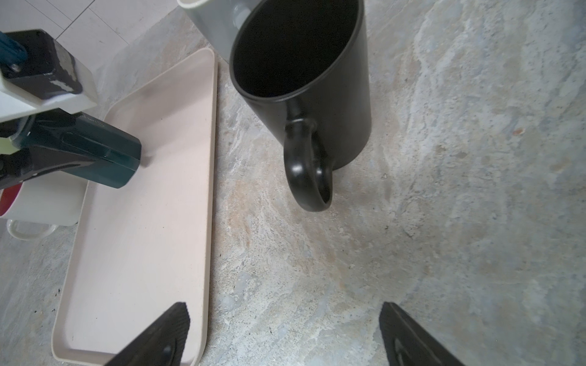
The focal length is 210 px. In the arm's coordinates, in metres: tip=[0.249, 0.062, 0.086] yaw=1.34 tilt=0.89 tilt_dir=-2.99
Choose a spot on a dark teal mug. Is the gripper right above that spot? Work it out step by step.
Dark teal mug: at (95, 152)
Where the gripper would land: (327, 295)
Offset right in the image ≈ -0.273 m
Offset up in the image ≈ 0.151 m
Image right, in the arm's axes = (cos(yaw), sin(yaw)) = (cos(1.34), sin(1.34)) = (0.229, 0.973)
Image up, in the arm's axes = (-sin(yaw), cos(yaw)) = (-0.973, 0.229)
Move = offset right * image right + offset up * image up = -0.273 * (0.229, 0.973) + 0.151 * (-0.973, 0.229) = (-0.209, -0.231) m
Goal = tip + move = (0.249, 0.062) + (-0.209, -0.231) = (0.040, -0.169) m
Length of the move = sqrt((-0.209)^2 + (-0.231)^2) = 0.312 m
Lined up (within 0.02 m)? 0.312 >= 0.02, so no
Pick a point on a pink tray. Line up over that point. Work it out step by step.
Pink tray: at (143, 238)
Where the gripper would land: (327, 295)
Offset right in the image ≈ -0.243 m
Offset up in the image ≈ 0.056 m
Image right, in the arm's axes = (cos(yaw), sin(yaw)) = (cos(1.34), sin(1.34)) = (0.229, 0.973)
Image up, in the arm's axes = (-sin(yaw), cos(yaw)) = (-0.973, 0.229)
Move = offset right * image right + offset up * image up = -0.243 * (0.229, 0.973) + 0.056 * (-0.973, 0.229) = (-0.110, -0.224) m
Goal = tip + move = (0.249, 0.062) + (-0.110, -0.224) = (0.139, -0.162) m
Length of the move = sqrt((-0.110)^2 + (-0.224)^2) = 0.250 m
Lined up to begin with (within 0.02 m)? 0.250 >= 0.02, so no
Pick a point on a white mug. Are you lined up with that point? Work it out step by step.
White mug: at (40, 203)
Where the gripper would land: (327, 295)
Offset right in the image ≈ -0.416 m
Offset up in the image ≈ 0.108 m
Image right, in the arm's axes = (cos(yaw), sin(yaw)) = (cos(1.34), sin(1.34)) = (0.229, 0.973)
Image up, in the arm's axes = (-sin(yaw), cos(yaw)) = (-0.973, 0.229)
Move = offset right * image right + offset up * image up = -0.416 * (0.229, 0.973) + 0.108 * (-0.973, 0.229) = (-0.200, -0.380) m
Goal = tip + move = (0.249, 0.062) + (-0.200, -0.380) = (0.049, -0.318) m
Length of the move = sqrt((-0.200)^2 + (-0.380)^2) = 0.429 m
Lined up (within 0.02 m)? 0.429 >= 0.02, so no
